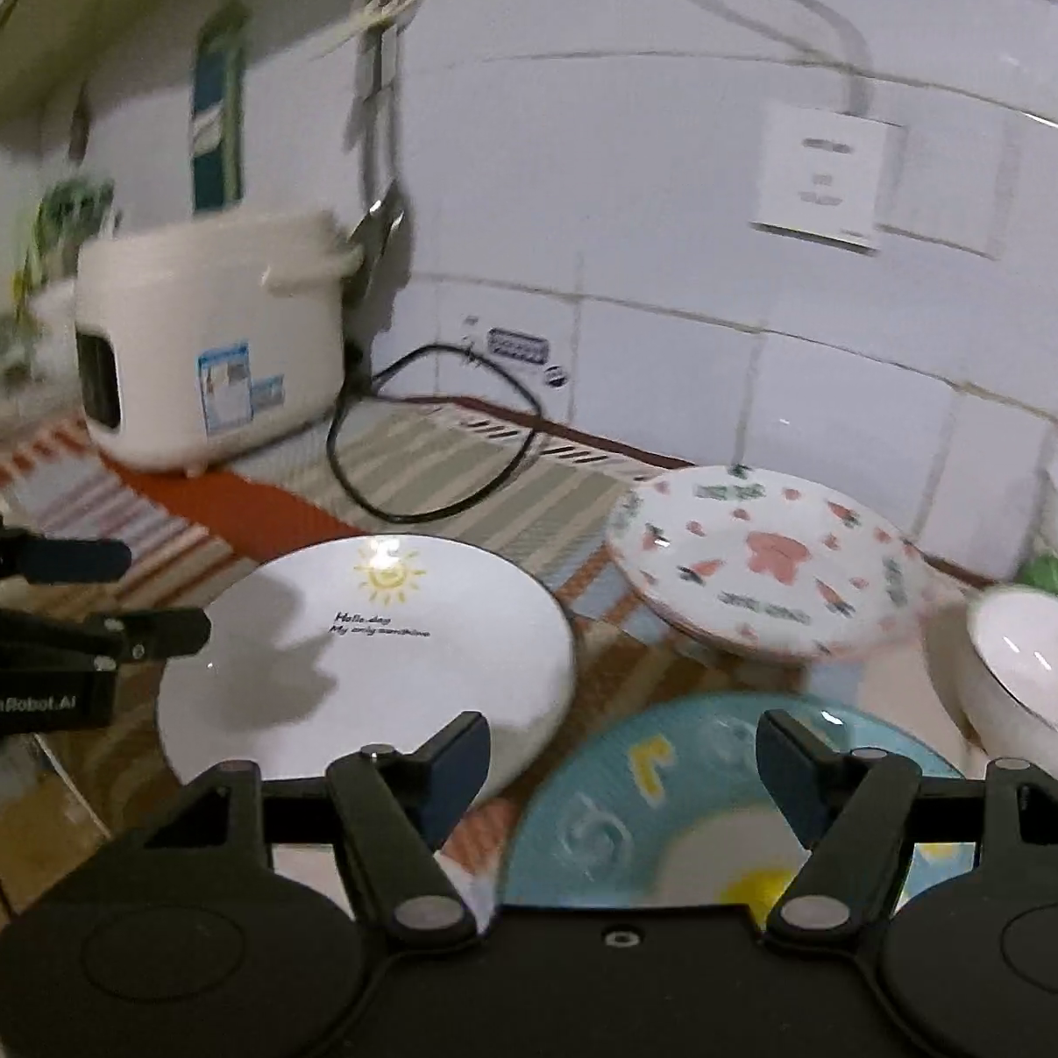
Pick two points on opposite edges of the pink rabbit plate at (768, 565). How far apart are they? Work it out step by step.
Real span ≈ 19.6 cm
Edge pixels: (608, 521), (925, 609)
Span in the image = √((925 - 608)² + (609 - 521)²) = 329 px
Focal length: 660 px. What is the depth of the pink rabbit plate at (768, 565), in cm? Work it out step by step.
Distance from the camera = focal length · real span / span in the image = 660 · 19.6 / 329 = 39.3 cm
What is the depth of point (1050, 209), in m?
0.304
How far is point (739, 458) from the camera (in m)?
0.508
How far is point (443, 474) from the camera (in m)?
0.486
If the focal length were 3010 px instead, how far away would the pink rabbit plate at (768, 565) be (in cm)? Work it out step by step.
Distance from the camera = focal length · real span / span in the image = 3010 · 19.6 / 329 = 179.3 cm
